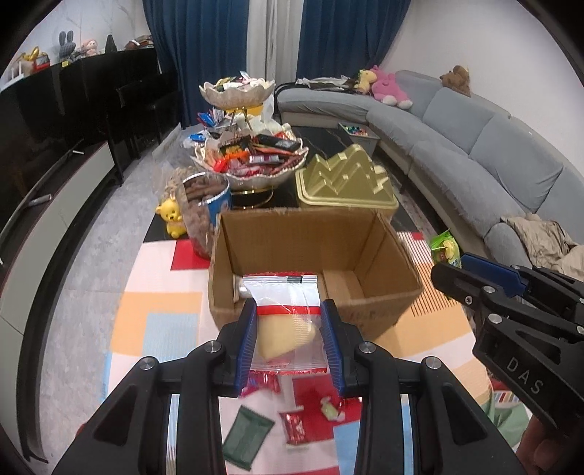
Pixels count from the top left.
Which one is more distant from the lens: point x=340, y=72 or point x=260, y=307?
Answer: I think point x=340, y=72.
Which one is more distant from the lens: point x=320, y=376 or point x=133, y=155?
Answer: I think point x=133, y=155.
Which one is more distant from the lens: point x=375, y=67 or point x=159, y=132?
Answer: I think point x=375, y=67.
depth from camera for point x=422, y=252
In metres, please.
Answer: The depth is 0.47 m.
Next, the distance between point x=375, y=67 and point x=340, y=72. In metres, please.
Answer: Straight line: 0.42 m.
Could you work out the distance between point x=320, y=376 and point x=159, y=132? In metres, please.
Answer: Approximately 2.05 m.
